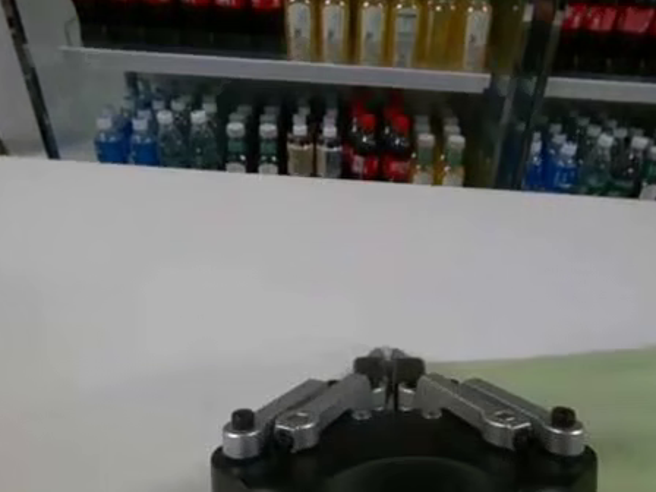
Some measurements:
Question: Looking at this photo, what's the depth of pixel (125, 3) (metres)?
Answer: 0.971 metres

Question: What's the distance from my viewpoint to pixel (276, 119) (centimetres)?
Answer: 109.7 centimetres

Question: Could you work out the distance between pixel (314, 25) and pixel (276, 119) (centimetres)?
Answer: 22.1 centimetres

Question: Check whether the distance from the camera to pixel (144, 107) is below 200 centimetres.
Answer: yes

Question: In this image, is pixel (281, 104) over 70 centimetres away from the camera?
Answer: yes

